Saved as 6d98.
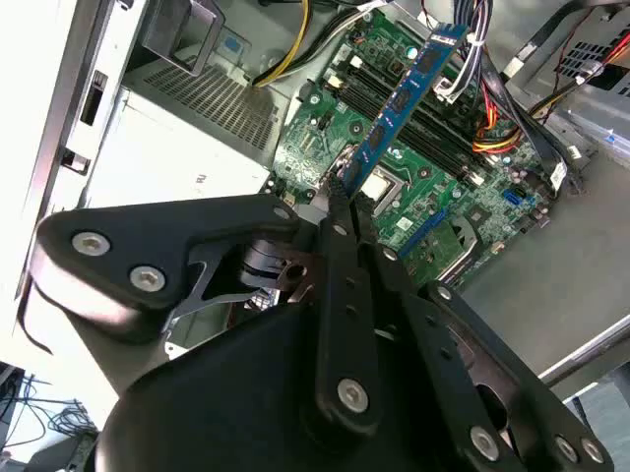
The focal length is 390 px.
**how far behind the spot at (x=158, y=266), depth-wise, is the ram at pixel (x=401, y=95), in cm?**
Approx. 7.8 cm

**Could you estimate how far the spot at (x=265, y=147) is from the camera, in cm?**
Approx. 22.3 cm

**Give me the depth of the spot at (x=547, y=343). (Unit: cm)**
Approx. 29.9 cm

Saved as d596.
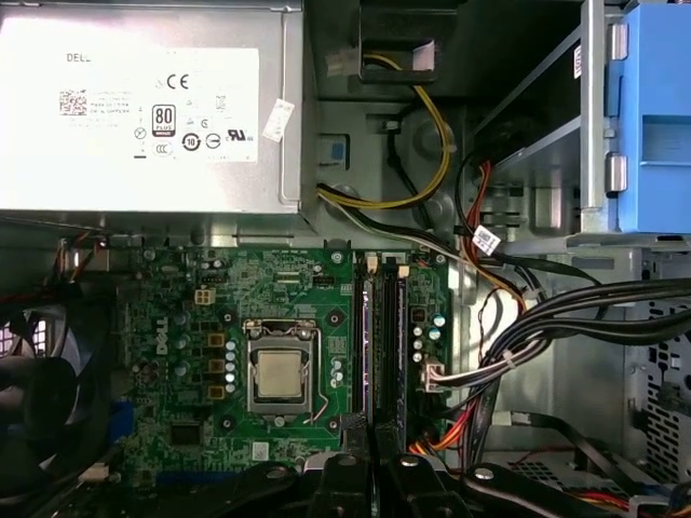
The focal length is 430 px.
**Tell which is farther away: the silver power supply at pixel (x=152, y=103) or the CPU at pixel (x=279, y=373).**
The CPU

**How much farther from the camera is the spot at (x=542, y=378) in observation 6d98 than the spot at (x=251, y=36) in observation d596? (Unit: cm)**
11.1 cm

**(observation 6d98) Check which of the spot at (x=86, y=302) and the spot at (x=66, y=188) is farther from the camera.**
The spot at (x=66, y=188)

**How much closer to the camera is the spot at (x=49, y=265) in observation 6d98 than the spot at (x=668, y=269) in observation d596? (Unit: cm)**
22.9 cm

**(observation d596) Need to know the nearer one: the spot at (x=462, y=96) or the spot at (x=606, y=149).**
The spot at (x=606, y=149)

